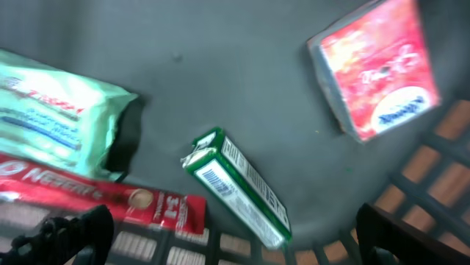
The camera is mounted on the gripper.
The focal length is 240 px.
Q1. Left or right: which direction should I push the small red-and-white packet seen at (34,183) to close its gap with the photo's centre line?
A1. Right

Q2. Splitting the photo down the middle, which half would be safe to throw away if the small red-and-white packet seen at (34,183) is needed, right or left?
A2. Right

